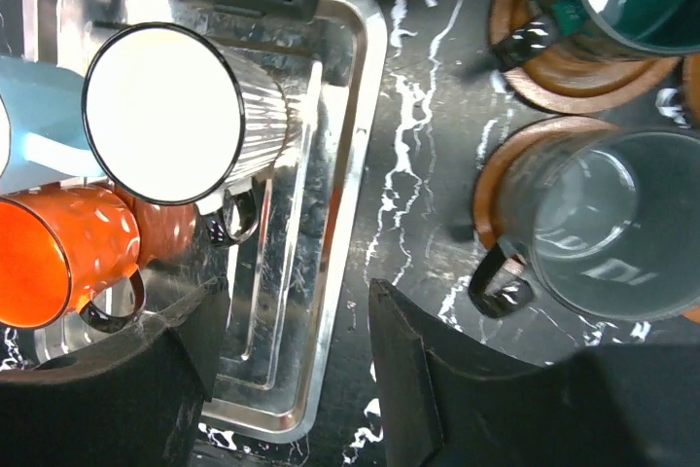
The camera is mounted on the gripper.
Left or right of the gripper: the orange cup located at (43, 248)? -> Left, no doubt.
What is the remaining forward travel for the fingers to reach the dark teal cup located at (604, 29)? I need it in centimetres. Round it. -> Approximately 9 cm.
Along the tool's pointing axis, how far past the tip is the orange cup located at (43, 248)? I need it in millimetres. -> 110 mm from the fingertips.
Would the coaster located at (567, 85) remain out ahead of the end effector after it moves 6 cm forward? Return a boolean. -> True
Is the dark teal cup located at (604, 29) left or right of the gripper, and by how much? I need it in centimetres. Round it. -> Looks like 13 cm to the right.
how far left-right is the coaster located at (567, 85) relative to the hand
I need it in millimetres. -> About 159 mm to the right.
